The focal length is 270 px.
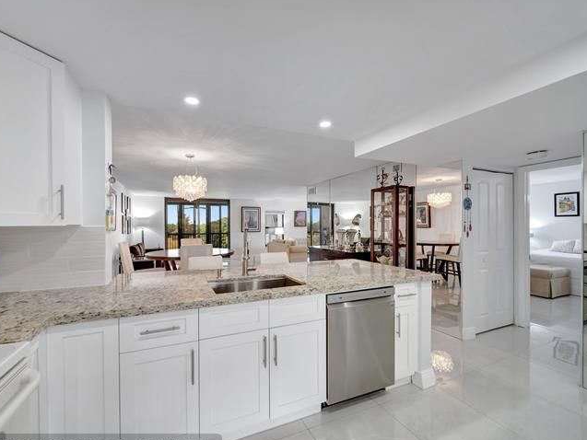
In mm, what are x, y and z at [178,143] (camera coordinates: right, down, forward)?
(-1523, -1007, 3474)

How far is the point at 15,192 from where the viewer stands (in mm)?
1326

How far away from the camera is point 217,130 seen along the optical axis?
3.06 metres

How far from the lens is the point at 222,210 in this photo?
32.0 ft

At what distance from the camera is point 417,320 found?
2319mm

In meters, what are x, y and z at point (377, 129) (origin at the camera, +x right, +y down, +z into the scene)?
(0.82, -0.89, 2.71)

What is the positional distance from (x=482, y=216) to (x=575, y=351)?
5.41 ft

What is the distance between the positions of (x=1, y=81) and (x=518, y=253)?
5.18 meters

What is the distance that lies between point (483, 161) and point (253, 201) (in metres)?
7.91

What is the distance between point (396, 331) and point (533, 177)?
258 inches

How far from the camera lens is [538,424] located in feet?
6.18

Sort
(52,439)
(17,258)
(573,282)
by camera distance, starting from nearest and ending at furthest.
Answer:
(52,439), (17,258), (573,282)

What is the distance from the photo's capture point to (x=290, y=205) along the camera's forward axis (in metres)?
11.0

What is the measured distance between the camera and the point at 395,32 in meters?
1.36

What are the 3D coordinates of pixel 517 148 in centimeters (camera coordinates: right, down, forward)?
(223, -71, 281)

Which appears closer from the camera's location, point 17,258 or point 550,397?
point 17,258

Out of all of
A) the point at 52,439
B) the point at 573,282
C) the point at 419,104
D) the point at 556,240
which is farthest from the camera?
the point at 556,240

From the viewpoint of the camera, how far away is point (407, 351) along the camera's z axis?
2.27m

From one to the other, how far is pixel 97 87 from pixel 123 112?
756 millimetres

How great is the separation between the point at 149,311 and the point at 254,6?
1560mm

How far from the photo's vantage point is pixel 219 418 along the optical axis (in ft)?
5.16

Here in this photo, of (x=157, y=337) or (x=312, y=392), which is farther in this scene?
(x=312, y=392)

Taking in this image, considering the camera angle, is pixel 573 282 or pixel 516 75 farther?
pixel 573 282
